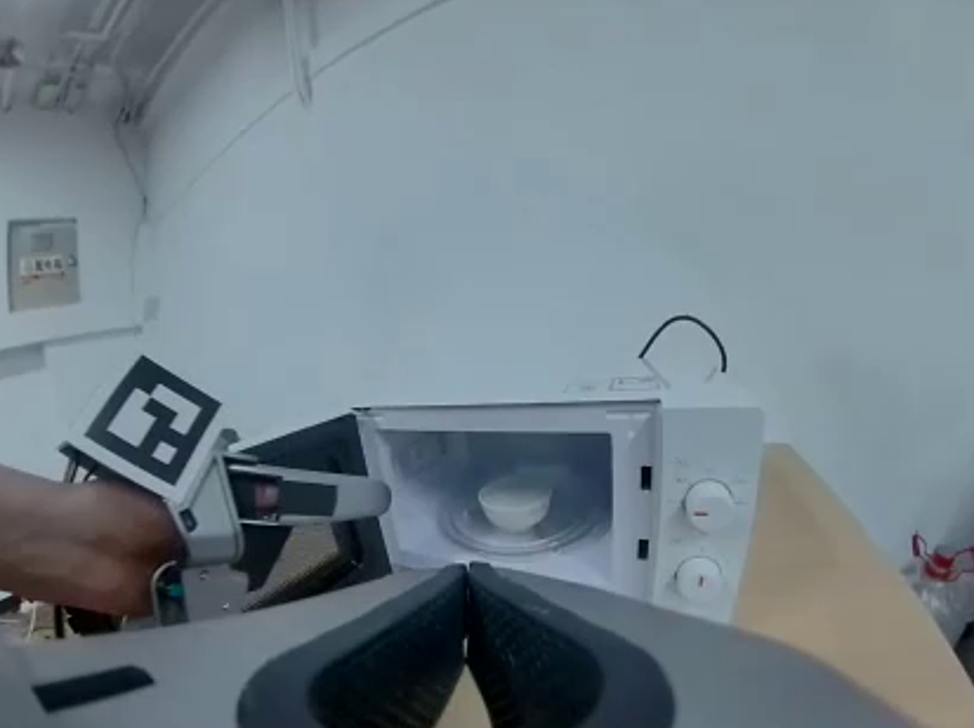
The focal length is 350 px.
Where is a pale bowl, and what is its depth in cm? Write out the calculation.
Location: (517, 498)
Edge pixels: (485, 514), (552, 491)
Apparent span = √((552 − 485)² + (514 − 491)²) = 71 px
Real span ≈ 8.9 cm
Depth = focal length × real span / apparent span = 350 × 8.9 / 71 = 43.9 cm
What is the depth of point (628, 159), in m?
0.671
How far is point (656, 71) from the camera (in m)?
0.596
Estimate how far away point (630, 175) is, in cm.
67.7
